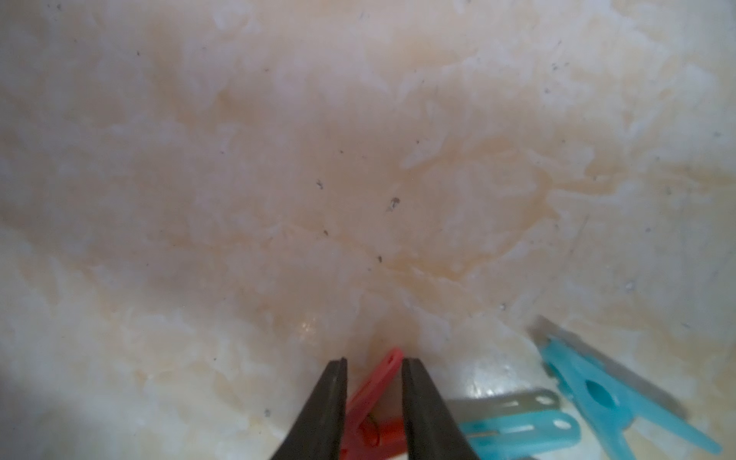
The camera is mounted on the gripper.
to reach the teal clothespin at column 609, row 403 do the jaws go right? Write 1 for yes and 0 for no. 1
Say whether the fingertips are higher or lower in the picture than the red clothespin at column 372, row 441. higher
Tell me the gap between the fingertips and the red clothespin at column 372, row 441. ~3.0 cm
